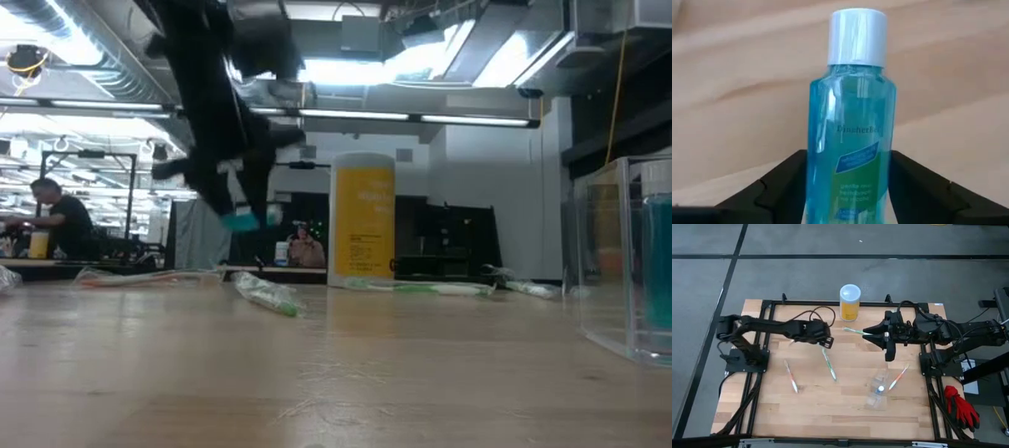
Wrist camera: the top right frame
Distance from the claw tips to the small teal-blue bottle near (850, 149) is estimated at 20 mm.
